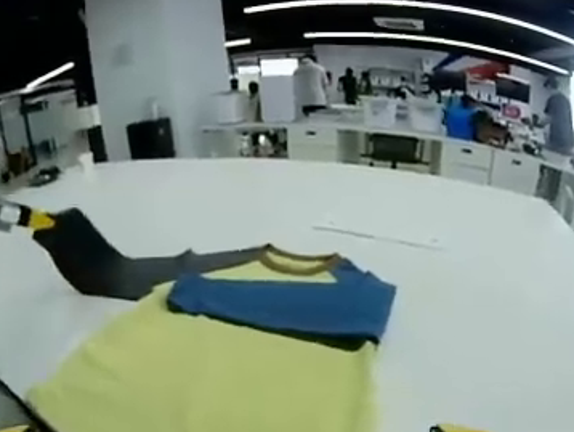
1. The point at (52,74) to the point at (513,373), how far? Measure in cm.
689.2 cm
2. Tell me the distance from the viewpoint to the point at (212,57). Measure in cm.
325.1 cm
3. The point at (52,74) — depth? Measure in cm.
474.9 cm
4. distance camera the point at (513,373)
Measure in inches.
12.3 in
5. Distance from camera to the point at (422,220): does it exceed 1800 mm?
No
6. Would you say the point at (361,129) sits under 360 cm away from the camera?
Yes
